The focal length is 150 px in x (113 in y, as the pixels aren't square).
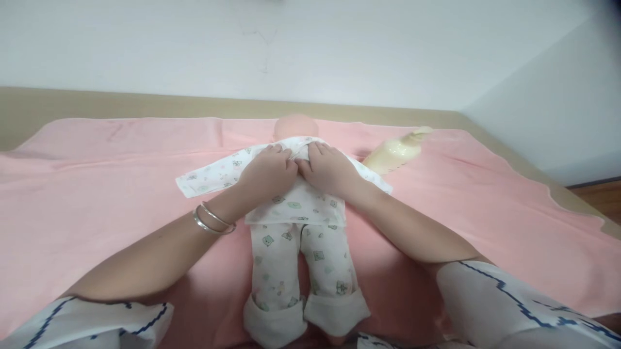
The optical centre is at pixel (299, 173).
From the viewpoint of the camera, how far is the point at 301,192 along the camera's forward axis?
0.832ft

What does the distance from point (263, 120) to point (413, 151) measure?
396 mm

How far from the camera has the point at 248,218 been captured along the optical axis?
0.863 ft

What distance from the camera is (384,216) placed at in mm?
235

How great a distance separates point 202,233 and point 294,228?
0.14m

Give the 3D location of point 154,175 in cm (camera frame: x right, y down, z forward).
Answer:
(-31.6, 0.5, 33.6)

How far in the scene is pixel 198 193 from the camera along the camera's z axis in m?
0.31

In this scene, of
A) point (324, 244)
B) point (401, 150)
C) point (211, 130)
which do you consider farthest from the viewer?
point (211, 130)

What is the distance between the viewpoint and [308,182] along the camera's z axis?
0.26 metres

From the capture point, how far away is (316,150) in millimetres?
286

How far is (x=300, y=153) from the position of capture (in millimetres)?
284

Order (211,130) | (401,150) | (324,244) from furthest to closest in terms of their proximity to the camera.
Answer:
(211,130)
(401,150)
(324,244)

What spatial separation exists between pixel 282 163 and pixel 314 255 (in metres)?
0.20

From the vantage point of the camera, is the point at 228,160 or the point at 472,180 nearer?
the point at 228,160

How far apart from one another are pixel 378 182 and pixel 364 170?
5.0cm

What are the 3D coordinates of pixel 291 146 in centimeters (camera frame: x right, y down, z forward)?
(-1.6, -7.2, 30.3)

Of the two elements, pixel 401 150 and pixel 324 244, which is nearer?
pixel 324 244

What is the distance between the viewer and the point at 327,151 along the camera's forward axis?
0.29 meters

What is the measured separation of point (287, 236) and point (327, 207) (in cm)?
8.8

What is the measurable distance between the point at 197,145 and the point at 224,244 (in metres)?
0.32

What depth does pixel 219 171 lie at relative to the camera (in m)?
0.31

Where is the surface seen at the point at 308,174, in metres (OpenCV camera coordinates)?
(0.013, 0.000, 0.252)

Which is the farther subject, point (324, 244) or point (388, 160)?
point (388, 160)
